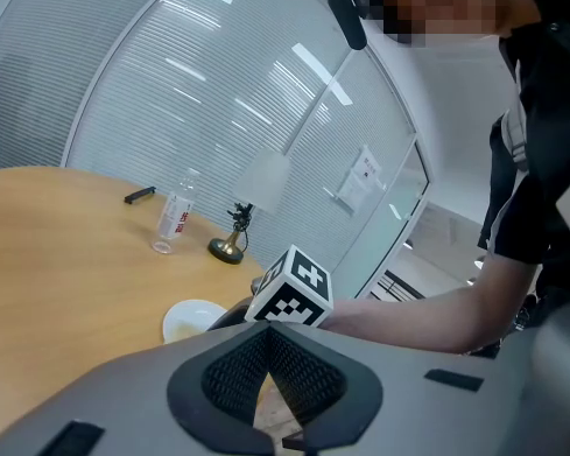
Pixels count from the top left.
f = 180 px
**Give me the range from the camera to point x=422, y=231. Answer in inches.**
139.0 in or so.

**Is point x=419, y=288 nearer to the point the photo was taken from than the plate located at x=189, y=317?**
No

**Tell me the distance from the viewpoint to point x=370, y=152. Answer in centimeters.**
Point x=370, y=152 sits about 133.5 cm away.

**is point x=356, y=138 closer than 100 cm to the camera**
No

